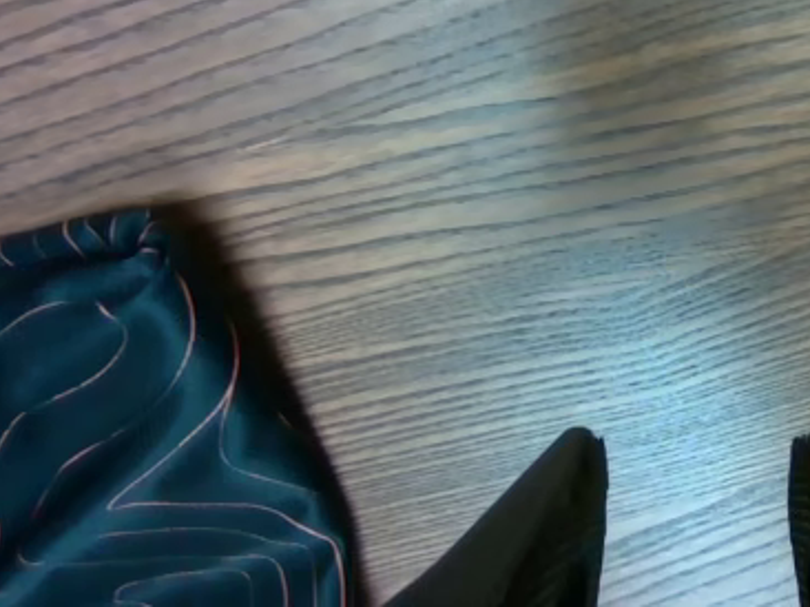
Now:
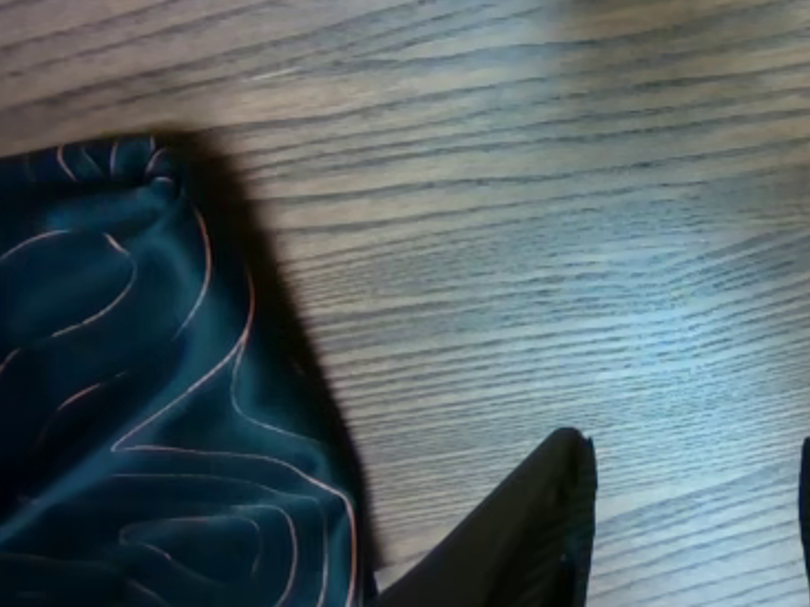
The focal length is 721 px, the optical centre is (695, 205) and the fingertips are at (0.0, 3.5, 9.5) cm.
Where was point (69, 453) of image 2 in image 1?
[68, 514]
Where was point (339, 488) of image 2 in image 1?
[328, 533]
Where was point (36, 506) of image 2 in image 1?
[37, 570]
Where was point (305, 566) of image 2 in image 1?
out of view
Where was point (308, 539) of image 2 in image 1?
[299, 587]
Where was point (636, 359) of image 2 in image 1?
[610, 390]
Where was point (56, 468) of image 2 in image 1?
[55, 530]
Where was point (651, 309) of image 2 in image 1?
[621, 340]
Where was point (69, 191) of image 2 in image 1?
[65, 265]
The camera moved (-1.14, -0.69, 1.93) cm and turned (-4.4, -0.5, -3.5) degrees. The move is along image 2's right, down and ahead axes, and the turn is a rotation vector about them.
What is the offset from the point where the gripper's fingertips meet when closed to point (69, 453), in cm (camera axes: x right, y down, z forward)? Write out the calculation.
Match in image 1: (68, 514)
Lens distortion: small
With the camera's turn undone = (68, 514) rotated by (4.4, 0.5, 3.5) degrees = (80, 412)
Shift in y = 412 − 453 = -41 px
Pixels from centre = 412 − 205 = 207 px
Depth = (focal length × move down − pixels from centre × move ahead) / shift = (721 × (-0.69) − 207 × 1.93) / (-41) = (-497.49 − 399.51) / (-41) = -897 / (-41) = 21.9 cm
Right of the camera ≈ -19.3 cm
Down from the camera ≈ 7.6 cm
From the fingertips = (right, down, depth) − fingertips = (-19.3, 7.6, 21.9) − (0.0, 3.5, 9.5) = (-19.3, 4.1, 12.4) cm
Between the fingers? no
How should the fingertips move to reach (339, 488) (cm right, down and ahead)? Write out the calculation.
Match in image 1: (328, 533)
Lens distortion: small
With the camera's turn undone = (328, 533) rotated by (4.4, 0.5, 3.5) degrees = (330, 445)
Shift in y = 445 − 488 = -43 px
Pixels from centre = 445 − 205 = 240 px
Depth = (focal length × move down − pixels from centre × move ahead) / shift = (721 × (-0.69) − 240 × 1.93) / (-43) = (-497.49 − 463.2) / (-43) = -960.69 / (-43) = 22.3 cm
Right of the camera ≈ -11.1 cm
Down from the camera ≈ 8.9 cm
From the fingertips = (right, down, depth) − fingertips = (-11.1, 8.9, 22.3) − (0.0, 3.5, 9.5) = (-11.1, 5.4, 12.8) cm
Between the fingers? no
